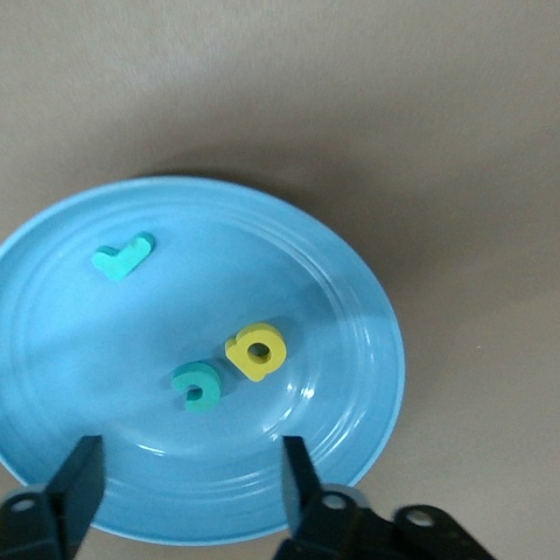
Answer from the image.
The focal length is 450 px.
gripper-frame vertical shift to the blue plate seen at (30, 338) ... up 1.3 in
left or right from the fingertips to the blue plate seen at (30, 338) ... left
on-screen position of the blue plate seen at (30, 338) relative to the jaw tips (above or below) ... above
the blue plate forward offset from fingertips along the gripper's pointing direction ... 1.8 in
